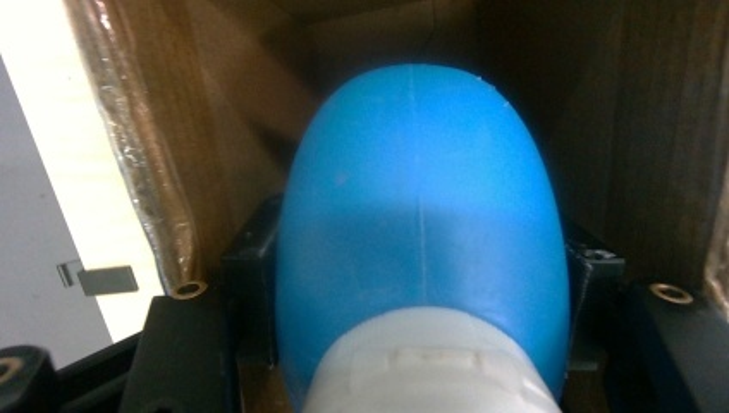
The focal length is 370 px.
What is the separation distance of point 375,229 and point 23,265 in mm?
418

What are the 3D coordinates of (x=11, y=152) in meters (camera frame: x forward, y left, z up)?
(0.294, 0.280, 0.043)

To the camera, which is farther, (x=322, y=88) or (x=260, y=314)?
(x=322, y=88)

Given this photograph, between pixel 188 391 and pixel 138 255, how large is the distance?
26.9 centimetres

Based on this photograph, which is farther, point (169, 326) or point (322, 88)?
point (322, 88)

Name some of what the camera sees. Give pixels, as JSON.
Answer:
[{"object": "white cap", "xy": [427, 370]}]

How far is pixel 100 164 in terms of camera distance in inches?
10.11

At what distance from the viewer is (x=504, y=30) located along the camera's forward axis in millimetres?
172

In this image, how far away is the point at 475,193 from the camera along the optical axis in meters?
0.070

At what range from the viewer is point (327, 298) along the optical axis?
0.069m

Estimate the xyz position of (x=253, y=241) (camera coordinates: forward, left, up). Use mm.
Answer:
(77, 23, -7)

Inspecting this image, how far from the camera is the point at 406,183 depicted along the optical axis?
0.069 meters

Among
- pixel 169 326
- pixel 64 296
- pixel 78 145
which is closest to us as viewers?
pixel 169 326

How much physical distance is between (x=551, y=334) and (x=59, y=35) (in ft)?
1.011

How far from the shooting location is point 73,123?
250 mm

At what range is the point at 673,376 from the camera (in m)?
0.055

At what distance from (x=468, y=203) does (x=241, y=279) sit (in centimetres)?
4.6

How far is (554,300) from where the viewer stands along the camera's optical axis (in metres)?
0.071
